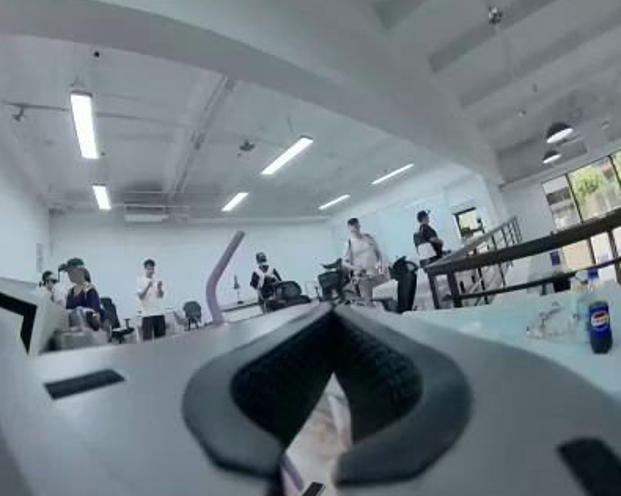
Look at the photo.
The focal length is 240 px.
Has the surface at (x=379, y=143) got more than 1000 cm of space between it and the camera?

No

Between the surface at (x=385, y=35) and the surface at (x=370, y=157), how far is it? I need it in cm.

Approximately 401.0 cm

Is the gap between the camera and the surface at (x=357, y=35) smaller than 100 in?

Yes

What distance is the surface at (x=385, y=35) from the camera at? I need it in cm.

Approximately 183.4 cm

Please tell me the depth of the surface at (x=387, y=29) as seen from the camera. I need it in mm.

Approximately 1815 mm

